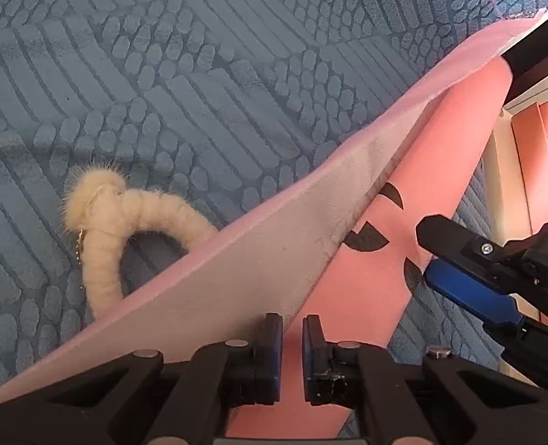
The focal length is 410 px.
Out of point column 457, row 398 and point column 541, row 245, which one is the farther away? Point column 541, row 245.
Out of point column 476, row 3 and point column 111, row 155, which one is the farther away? Point column 476, row 3.
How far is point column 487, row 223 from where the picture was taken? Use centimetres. 30.2 cm.
